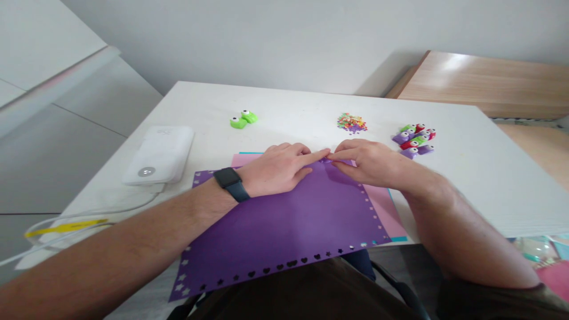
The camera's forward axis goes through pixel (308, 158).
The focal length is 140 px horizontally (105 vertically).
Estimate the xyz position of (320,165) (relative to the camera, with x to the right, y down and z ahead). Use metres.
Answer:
(0.025, 0.020, 0.283)

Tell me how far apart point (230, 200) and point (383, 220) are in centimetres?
25.1

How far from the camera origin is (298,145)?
0.808ft

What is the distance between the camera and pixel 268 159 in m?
0.211

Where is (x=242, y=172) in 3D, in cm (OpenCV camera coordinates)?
(-9.2, 2.6, 19.2)

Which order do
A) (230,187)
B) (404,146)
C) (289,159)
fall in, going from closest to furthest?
(230,187), (289,159), (404,146)

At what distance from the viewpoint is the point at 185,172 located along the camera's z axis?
9.70 inches

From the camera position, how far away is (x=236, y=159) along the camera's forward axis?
0.273 metres

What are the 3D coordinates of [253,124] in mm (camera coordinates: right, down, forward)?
(-131, -103, 329)

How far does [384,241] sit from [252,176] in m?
0.249

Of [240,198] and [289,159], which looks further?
[289,159]

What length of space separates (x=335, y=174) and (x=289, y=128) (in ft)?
0.601

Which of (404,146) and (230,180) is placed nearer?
(230,180)

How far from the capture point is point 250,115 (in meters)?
0.316

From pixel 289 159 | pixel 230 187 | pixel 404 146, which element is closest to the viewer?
pixel 230 187

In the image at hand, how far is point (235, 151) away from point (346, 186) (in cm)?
24.2

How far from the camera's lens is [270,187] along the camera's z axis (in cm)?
19.4

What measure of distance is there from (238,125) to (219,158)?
0.346 feet

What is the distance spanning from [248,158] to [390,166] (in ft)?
0.817

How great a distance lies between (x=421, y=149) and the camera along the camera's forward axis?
1.079ft

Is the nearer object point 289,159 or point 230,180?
point 230,180

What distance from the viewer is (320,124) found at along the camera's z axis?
1.177 feet

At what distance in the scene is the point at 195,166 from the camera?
10.00 inches
